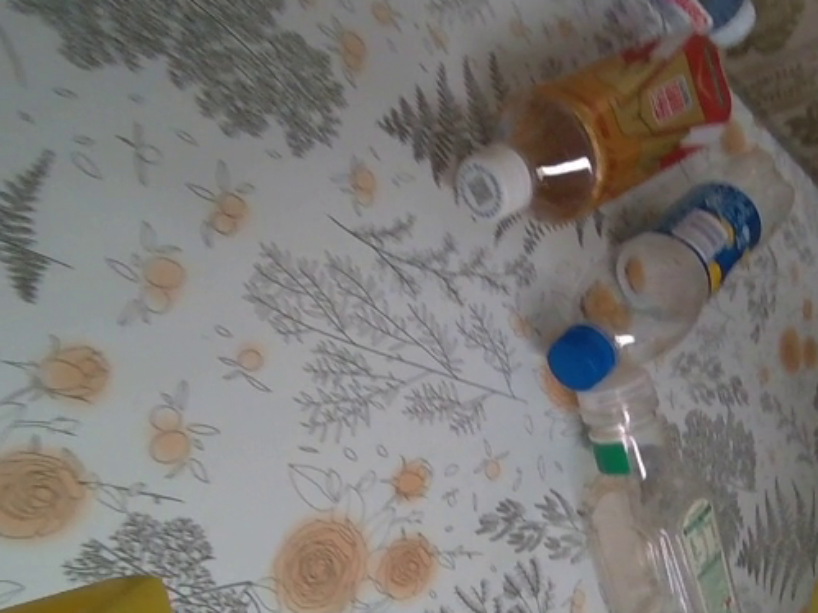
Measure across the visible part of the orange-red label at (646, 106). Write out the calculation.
Real size ≈ 5.9 cm
Edge pixels: (621, 55), (673, 161)
Size in the image = √((673 - 621)² + (161 - 55)²) = 118 px
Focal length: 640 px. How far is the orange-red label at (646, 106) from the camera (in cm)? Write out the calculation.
Depth = focal length · real size / size in the image = 640 · 5.9 / 118 = 32.0 cm
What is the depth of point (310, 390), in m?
0.26
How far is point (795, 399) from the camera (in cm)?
54.7
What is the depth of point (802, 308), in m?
0.56
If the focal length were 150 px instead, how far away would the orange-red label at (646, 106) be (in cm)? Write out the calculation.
Depth = focal length · real size / size in the image = 150 · 5.9 / 118 = 7.5 cm
